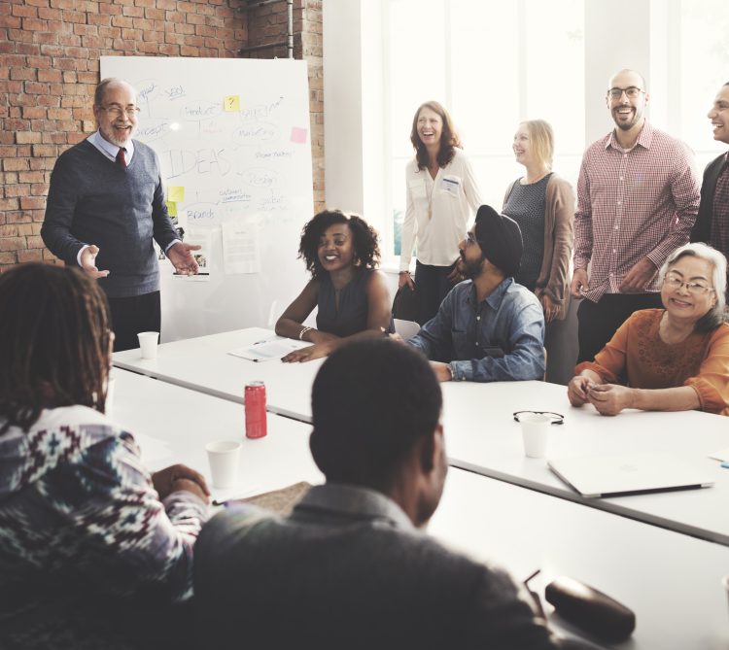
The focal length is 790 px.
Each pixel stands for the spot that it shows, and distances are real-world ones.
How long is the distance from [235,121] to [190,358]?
7.81ft

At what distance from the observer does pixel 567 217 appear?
428 cm

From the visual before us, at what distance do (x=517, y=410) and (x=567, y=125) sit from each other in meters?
2.91

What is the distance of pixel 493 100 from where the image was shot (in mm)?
5262

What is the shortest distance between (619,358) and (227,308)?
317cm

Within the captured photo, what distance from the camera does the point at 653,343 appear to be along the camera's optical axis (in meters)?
2.73

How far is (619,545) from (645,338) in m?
1.35

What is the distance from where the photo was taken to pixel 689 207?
12.5ft

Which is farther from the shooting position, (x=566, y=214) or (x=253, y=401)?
(x=566, y=214)

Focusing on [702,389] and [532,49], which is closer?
[702,389]

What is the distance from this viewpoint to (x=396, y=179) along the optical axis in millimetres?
6031

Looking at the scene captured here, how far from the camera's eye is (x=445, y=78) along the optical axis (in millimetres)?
5527

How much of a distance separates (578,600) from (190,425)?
4.70 ft

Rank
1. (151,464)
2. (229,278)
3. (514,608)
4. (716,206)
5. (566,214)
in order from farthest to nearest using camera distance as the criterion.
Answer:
(229,278)
(566,214)
(716,206)
(151,464)
(514,608)

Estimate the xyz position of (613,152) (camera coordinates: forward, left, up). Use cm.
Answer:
(404, -127, 88)

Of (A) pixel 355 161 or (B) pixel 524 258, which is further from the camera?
(A) pixel 355 161

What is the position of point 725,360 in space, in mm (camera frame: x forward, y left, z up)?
(2494, -1136, -113)

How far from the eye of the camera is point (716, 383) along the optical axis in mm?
2473

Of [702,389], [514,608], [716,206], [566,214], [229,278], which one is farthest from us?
[229,278]

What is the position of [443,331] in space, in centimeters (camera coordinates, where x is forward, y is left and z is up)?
(334, -33, -3)

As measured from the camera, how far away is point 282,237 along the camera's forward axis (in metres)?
5.49

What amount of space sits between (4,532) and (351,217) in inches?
106

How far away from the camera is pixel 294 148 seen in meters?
5.43
